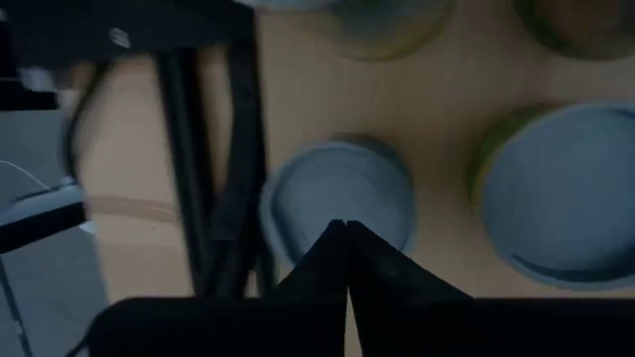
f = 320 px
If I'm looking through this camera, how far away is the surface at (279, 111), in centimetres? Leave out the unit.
17.2

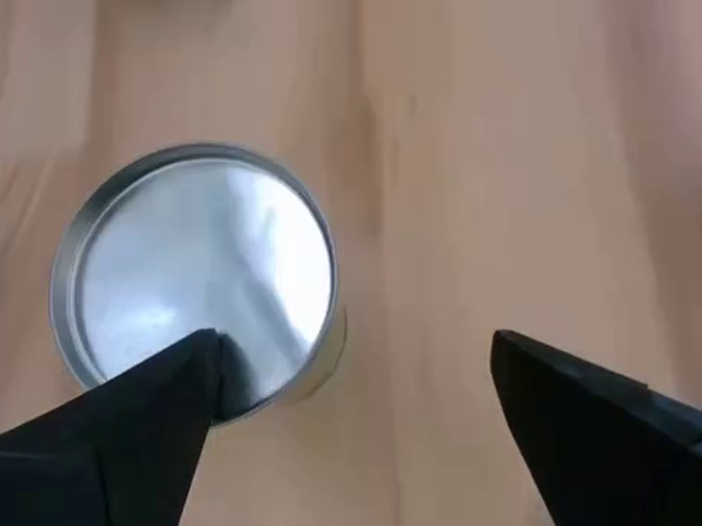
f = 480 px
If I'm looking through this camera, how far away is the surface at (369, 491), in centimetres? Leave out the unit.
17.4

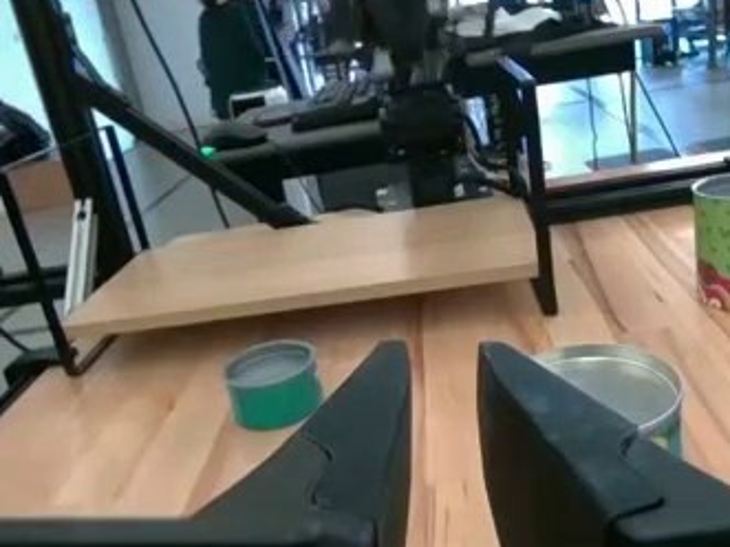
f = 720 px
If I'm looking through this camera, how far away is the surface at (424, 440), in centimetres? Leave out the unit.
43.4

